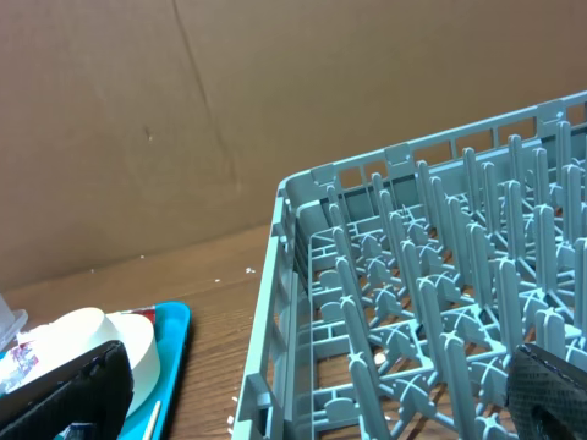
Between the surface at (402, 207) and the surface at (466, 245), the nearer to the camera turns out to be the surface at (466, 245).
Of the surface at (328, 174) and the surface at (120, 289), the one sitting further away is the surface at (120, 289).
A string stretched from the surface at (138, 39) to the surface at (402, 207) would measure 42 cm.
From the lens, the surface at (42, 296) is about 69 cm away.
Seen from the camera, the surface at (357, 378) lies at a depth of 23 cm.
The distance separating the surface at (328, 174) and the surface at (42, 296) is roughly 53 cm.
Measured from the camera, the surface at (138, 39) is 54 cm away.
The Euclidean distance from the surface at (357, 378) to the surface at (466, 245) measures 21 cm.
